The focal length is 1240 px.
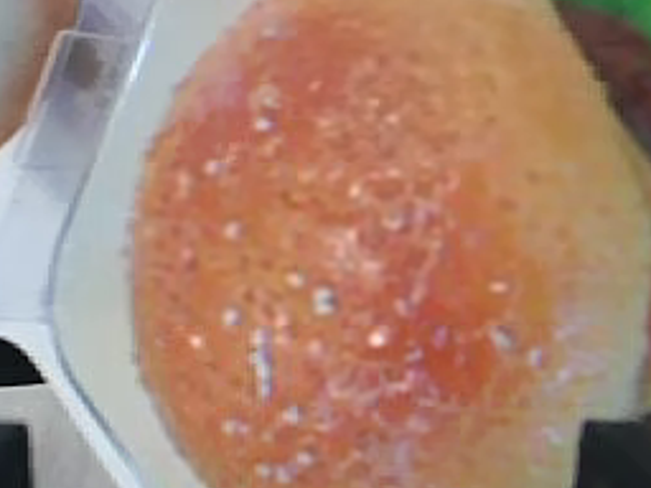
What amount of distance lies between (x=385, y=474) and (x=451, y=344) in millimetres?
21

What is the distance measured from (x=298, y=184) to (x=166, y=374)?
40 mm

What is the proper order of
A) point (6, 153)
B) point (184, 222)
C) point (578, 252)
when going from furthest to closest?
point (6, 153) > point (184, 222) > point (578, 252)

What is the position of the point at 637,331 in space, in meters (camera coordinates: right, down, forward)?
(0.040, 0.011, 0.162)

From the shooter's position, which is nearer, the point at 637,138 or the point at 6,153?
the point at 637,138

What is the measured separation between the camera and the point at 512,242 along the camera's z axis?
157 mm

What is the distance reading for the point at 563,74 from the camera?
16.8 centimetres

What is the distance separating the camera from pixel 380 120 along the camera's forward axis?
0.16 meters

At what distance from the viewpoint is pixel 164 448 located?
1.008 feet

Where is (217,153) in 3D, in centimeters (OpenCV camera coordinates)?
(-1.6, -1.3, 18.0)

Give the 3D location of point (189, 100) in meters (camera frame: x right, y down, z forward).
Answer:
(-0.021, -0.022, 0.192)

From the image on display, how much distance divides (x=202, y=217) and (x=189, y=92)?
0.080ft

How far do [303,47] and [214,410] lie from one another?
0.177 ft

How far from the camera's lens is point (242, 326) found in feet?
0.57

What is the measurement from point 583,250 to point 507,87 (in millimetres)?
24

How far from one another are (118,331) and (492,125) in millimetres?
190

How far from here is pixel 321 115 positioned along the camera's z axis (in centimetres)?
16.9

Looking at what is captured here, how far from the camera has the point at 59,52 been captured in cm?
33.6

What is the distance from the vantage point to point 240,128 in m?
0.18

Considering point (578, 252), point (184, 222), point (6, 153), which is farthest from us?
point (6, 153)

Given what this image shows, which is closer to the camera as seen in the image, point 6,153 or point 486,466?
point 486,466

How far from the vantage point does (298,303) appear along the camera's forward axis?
0.17 m
